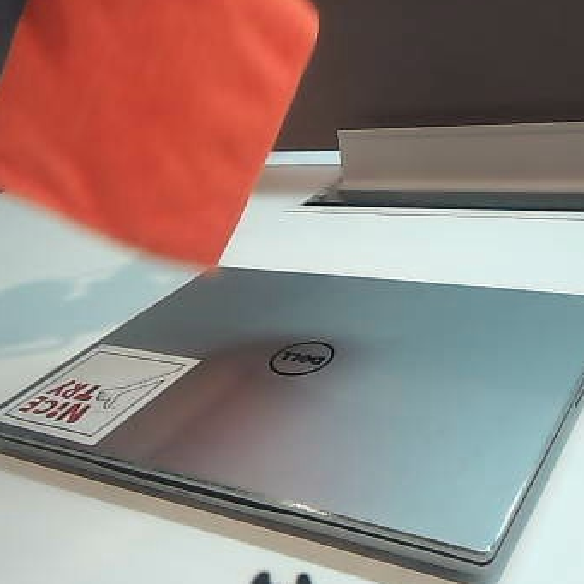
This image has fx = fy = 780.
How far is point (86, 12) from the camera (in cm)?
42.6
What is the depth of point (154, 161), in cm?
45.4
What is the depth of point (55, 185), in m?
0.458
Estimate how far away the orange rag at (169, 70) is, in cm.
42.2
